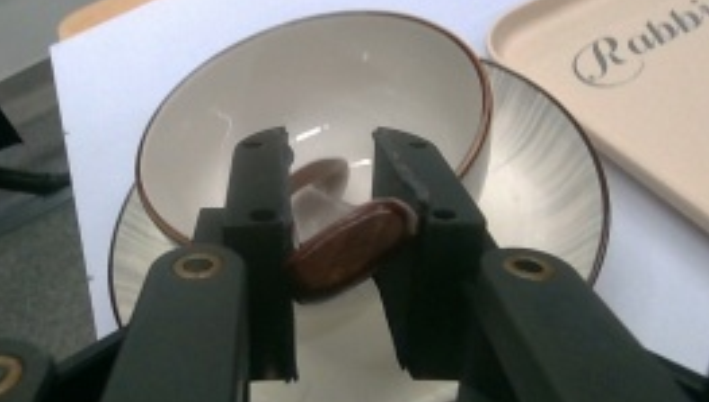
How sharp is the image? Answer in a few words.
Slightly soft and low resolution
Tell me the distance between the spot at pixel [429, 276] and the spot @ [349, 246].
0.5 inches.
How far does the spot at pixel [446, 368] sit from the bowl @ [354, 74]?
6.1 inches.
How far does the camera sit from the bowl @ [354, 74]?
8.9 inches.
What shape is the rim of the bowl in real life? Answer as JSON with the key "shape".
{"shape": "round"}
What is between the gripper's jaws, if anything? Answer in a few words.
A glossy brown and whitish object
